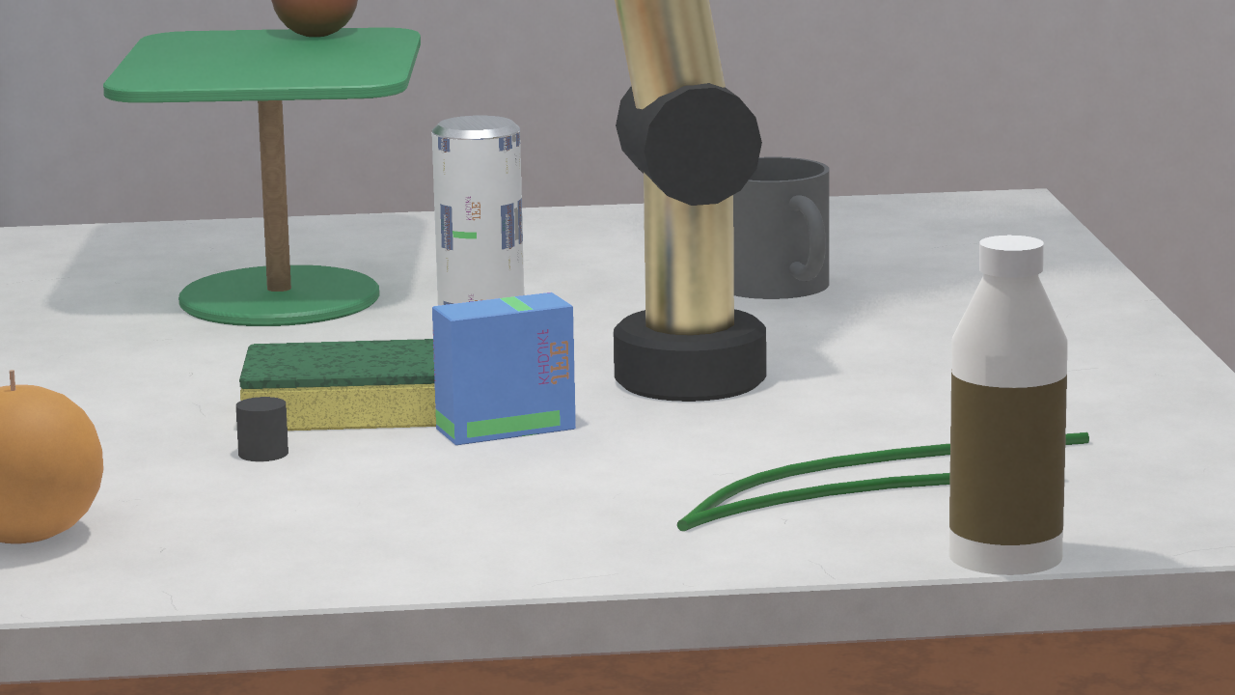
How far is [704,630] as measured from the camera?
4.685 feet

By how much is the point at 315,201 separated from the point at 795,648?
1.66m

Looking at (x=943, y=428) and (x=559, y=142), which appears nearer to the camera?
(x=943, y=428)

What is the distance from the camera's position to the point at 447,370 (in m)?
1.64

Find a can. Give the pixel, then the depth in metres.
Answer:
(478,208), 1.809 metres

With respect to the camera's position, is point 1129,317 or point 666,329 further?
point 1129,317

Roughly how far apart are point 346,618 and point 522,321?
0.925 ft

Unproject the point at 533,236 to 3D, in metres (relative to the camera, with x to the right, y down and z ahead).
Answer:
(-0.059, -0.078, 2.108)

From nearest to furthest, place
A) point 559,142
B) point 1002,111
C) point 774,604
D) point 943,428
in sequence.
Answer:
point 774,604 < point 943,428 < point 1002,111 < point 559,142

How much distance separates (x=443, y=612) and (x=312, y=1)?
640 millimetres

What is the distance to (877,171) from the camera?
443.3cm

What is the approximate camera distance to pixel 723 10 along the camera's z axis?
4.53 metres

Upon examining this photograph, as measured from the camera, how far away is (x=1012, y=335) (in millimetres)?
1410

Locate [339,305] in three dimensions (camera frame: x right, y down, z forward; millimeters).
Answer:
(-175, -26, 1905)

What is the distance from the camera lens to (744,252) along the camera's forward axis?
1.93 meters

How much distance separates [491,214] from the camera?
5.942 ft

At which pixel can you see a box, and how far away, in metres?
[504, 368], 1.646 metres

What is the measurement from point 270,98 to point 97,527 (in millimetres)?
375

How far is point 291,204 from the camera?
513.2 cm
